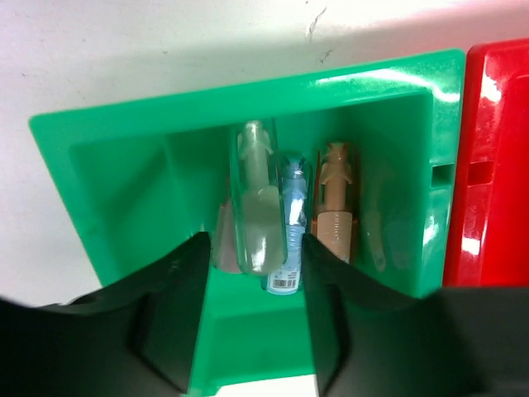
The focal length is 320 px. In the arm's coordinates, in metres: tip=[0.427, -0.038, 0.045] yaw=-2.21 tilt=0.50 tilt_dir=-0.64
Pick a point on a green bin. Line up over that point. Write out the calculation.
Green bin: at (138, 169)
Spot straight below the gripper: (254, 231)
Offset right in the picture ≈ -0.047 m
Offset up in the picture ≈ 0.035 m
Picture right, in the arm's axes = (cos(yaw), sin(yaw)) = (cos(-2.21), sin(-2.21)) = (-0.597, -0.803)
Picture up, in the arm's axes = (-sin(yaw), cos(yaw)) = (0.803, -0.597)
Move = offset right * picture right + offset up * picture up = -0.047 * (-0.597, -0.803) + 0.035 * (0.803, -0.597) = (0.056, 0.017) m
Goal = tip + move = (0.427, -0.038) + (0.056, 0.017) = (0.483, -0.021) m
Distance to move = sqrt(0.056^2 + 0.017^2) = 0.059 m
Lined up to begin with (within 0.02 m)? 0.059 >= 0.02, so no
